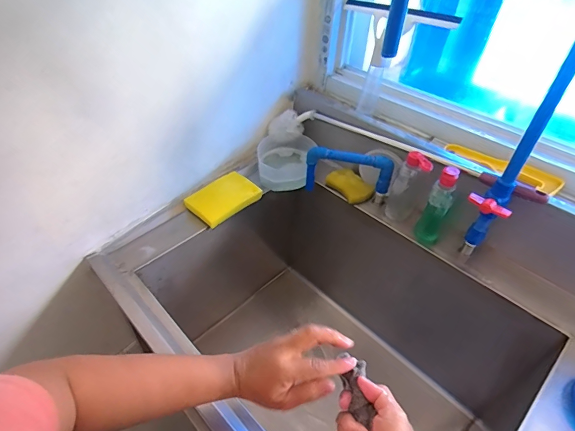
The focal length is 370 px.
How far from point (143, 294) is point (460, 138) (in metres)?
0.70

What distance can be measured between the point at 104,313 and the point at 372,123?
29.82 inches

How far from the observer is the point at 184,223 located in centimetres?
80.3

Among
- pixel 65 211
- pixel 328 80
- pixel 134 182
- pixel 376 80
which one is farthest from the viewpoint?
pixel 328 80

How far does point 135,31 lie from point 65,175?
24.6cm

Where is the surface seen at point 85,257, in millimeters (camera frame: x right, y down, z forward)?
(-381, 79, 672)

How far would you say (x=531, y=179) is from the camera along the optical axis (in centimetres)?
69.7

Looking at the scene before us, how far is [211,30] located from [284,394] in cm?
61.1

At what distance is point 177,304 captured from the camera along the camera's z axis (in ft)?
2.79

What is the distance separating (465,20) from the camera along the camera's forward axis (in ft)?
3.50

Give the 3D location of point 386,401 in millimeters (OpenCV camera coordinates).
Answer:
(104, 198, 406)

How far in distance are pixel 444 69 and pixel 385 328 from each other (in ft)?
2.80

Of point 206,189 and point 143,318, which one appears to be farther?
point 206,189

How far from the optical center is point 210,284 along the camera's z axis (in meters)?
0.91

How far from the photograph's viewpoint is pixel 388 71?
43.19 inches

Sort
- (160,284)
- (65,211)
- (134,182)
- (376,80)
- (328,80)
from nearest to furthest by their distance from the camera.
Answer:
(65,211) → (134,182) → (160,284) → (376,80) → (328,80)

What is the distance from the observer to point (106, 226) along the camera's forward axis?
0.68 metres

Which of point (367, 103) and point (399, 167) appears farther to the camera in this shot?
point (367, 103)

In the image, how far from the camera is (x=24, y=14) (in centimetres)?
44.3

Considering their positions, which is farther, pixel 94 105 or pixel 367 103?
pixel 367 103

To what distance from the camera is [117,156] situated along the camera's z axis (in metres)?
0.63

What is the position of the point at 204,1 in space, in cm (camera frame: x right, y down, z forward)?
(-14.4, -37.0, 63.4)

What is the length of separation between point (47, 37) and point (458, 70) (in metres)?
1.09
